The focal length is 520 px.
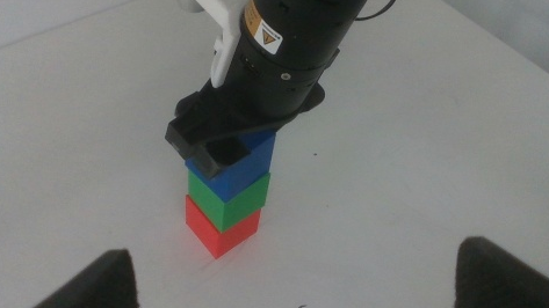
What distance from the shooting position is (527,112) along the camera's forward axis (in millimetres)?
655

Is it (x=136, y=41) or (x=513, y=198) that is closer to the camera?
(x=513, y=198)

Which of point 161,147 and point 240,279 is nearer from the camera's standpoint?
point 240,279

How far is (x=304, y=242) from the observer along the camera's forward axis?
52.1cm

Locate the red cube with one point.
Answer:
[236,235]

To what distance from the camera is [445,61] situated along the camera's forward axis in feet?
2.316

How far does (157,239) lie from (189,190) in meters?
0.081

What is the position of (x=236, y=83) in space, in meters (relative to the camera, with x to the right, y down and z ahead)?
(-0.024, -0.043, 0.323)

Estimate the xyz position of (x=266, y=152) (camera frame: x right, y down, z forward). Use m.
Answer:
(-0.006, -0.001, 0.413)

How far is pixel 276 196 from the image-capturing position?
553 mm

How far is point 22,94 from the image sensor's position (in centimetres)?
61.9

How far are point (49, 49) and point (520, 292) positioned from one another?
67.9 centimetres

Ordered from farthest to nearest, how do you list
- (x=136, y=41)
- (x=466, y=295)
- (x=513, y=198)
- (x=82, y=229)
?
(x=136, y=41) → (x=513, y=198) → (x=82, y=229) → (x=466, y=295)

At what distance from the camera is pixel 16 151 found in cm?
56.7

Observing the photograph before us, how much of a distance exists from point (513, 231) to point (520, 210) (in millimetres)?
30

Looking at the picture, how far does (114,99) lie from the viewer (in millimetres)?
624

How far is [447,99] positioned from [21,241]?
0.506 metres

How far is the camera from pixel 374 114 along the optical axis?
636 mm
